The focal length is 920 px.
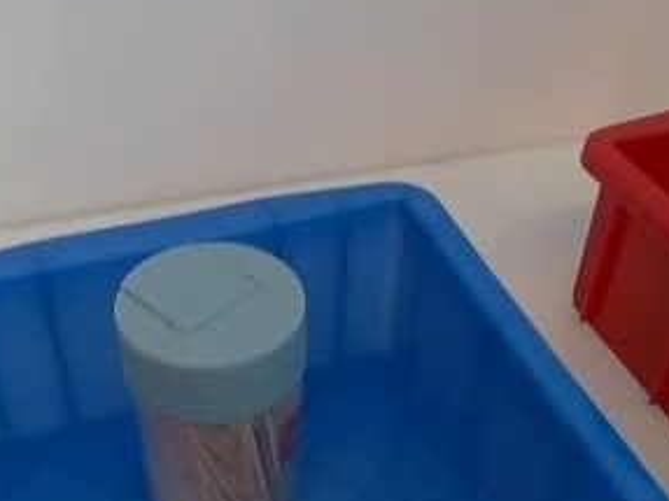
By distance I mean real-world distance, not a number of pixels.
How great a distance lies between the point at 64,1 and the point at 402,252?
15.4 centimetres

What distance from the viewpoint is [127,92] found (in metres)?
0.364

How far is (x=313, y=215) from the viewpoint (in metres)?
0.279

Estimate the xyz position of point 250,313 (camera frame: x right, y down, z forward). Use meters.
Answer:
(-0.020, 0.015, 0.219)

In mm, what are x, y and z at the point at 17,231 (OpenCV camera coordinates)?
(-132, -8, 377)

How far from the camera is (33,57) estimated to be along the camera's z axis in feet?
1.122

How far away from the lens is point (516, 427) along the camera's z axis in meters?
0.249

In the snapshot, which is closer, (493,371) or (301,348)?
(301,348)

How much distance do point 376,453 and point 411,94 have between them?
0.592 feet

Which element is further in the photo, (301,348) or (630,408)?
(630,408)

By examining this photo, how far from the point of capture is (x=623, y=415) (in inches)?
12.73

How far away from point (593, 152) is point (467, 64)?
107 mm

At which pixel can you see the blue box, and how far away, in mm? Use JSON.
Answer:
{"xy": [66, 248], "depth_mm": 260}

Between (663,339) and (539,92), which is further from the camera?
(539,92)

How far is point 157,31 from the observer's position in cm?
35.5

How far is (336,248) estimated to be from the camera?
291 mm

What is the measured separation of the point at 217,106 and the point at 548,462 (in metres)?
0.213

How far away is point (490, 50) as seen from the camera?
416mm
